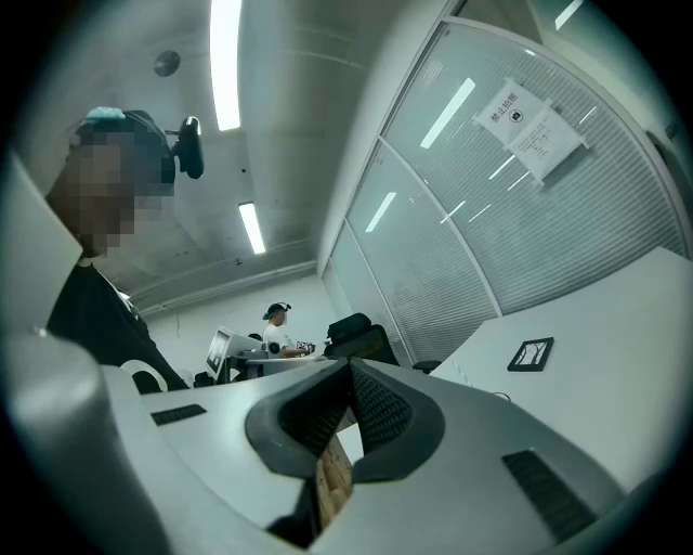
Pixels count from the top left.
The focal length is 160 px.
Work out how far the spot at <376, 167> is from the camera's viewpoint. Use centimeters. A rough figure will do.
Approximately 138 cm.
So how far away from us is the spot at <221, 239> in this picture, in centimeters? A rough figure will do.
Roughly 295 cm from the viewpoint.
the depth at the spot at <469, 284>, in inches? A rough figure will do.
Estimated at 37 in.
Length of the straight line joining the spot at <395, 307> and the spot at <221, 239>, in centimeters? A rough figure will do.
About 367 cm, straight-line.
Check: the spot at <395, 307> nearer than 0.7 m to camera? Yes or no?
no
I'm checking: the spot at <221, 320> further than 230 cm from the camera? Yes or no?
yes
